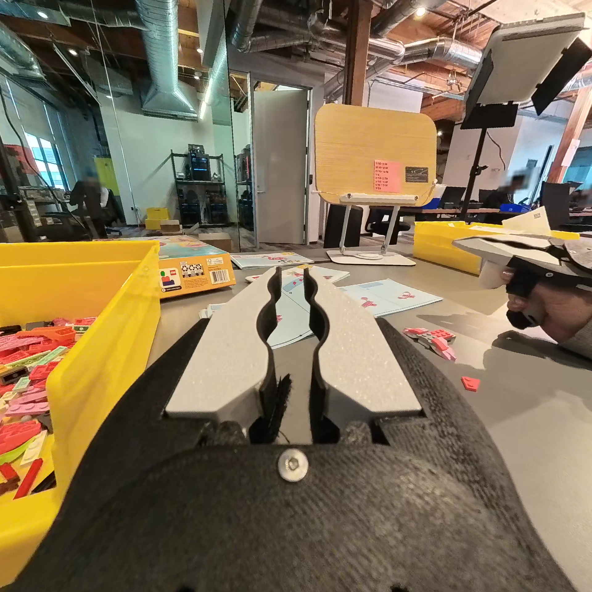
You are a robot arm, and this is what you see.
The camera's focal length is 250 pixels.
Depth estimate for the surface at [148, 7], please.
281.8 cm
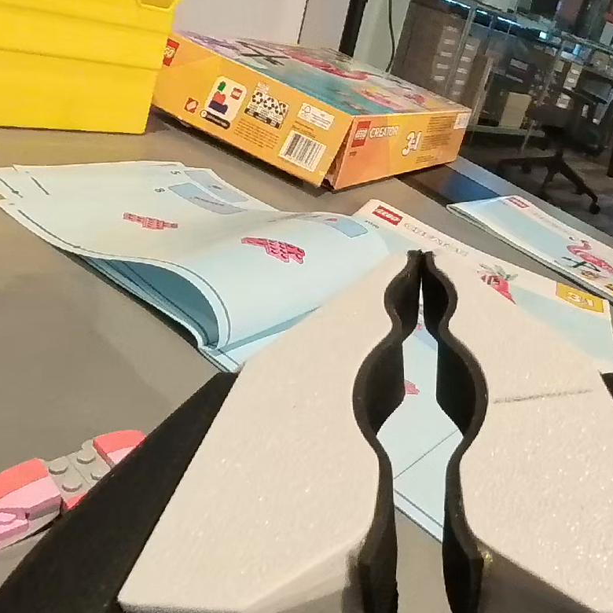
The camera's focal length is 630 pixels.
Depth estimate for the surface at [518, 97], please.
415.9 cm
